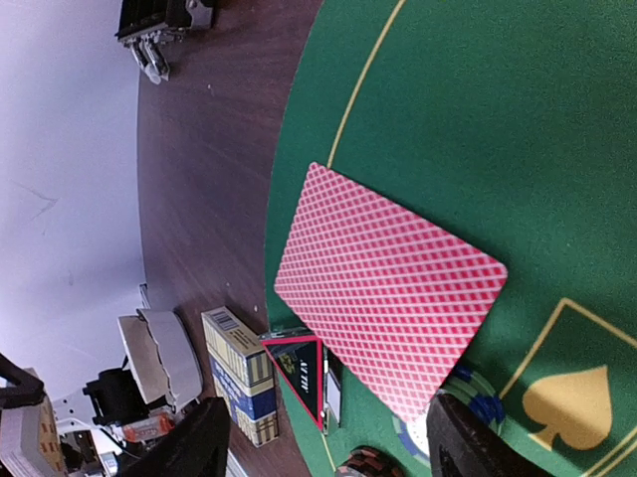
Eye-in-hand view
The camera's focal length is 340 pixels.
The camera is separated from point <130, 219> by 52 centimetres.
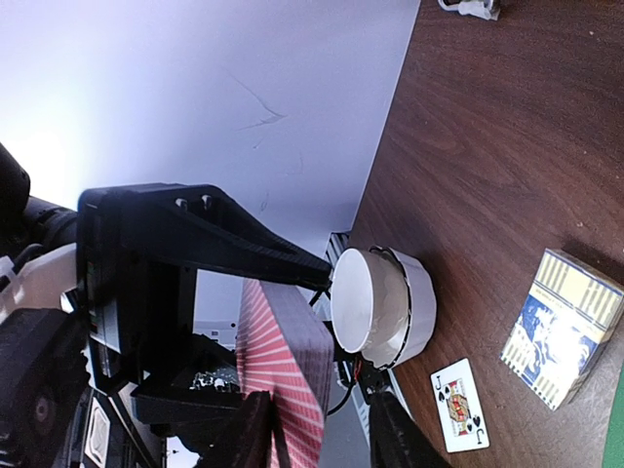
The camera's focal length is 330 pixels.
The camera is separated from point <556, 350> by 17 centimetres.
